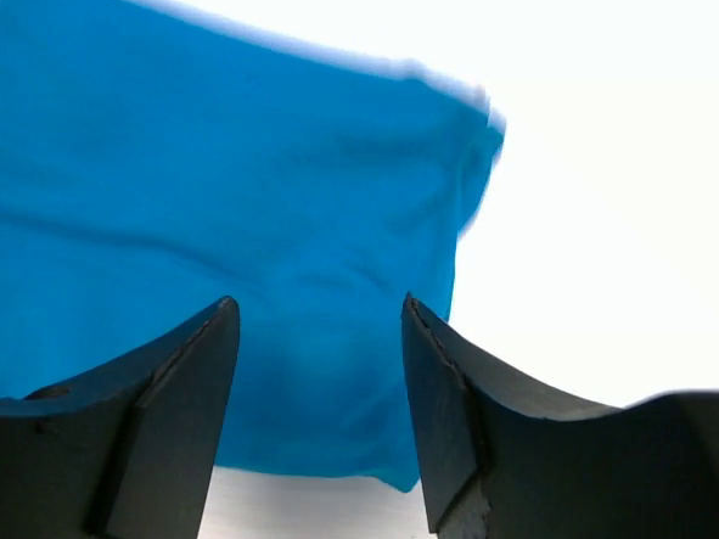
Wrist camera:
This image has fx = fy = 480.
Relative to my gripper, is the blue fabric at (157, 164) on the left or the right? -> left
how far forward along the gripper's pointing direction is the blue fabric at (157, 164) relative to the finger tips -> 3 in
